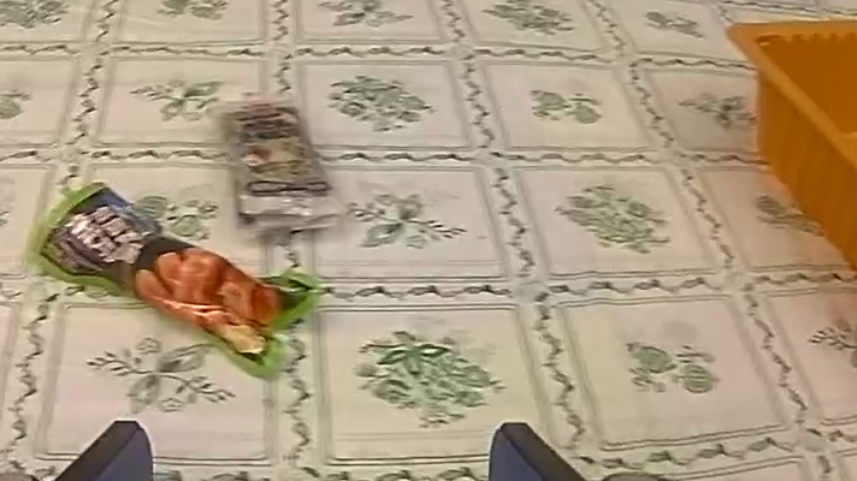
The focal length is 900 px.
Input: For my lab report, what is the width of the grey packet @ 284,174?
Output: 39 millimetres
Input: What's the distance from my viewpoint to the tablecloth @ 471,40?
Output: 494 millimetres
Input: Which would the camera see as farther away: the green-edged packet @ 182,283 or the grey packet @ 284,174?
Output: The grey packet
